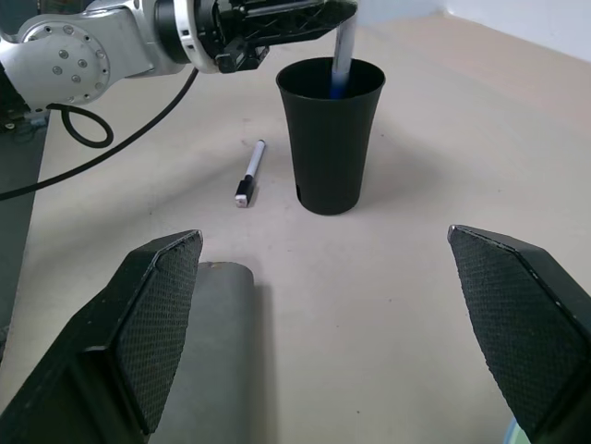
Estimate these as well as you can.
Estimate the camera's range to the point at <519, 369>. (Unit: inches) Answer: Around 2.8 inches.
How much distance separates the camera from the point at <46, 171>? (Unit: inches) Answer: Around 16.4 inches.
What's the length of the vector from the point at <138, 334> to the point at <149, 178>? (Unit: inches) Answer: Around 14.0 inches.
